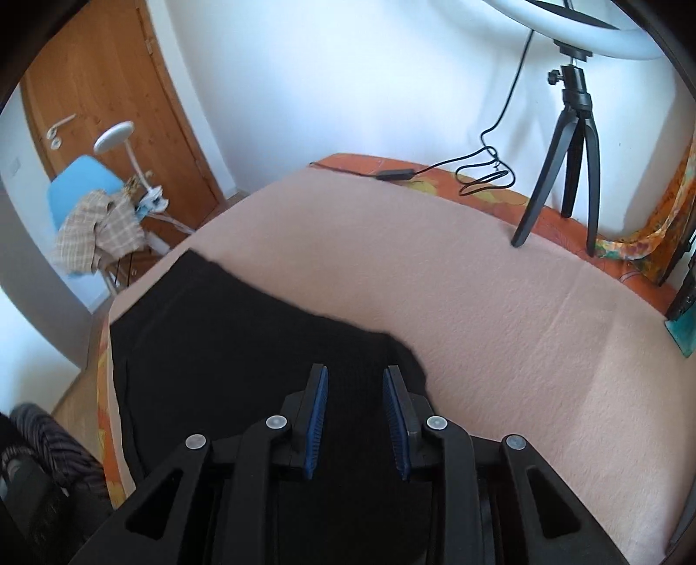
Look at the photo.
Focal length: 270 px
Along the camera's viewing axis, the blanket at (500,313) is 7.9 inches out.
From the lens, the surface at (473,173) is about 13.4 inches away.
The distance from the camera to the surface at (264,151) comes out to 31.1 inches.
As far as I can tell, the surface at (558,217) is 10.4 inches from the camera.
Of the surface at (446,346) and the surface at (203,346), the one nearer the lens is the surface at (446,346).
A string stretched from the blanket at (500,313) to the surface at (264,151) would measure 35.2 inches.
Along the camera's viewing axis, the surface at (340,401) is 6.6 inches out.
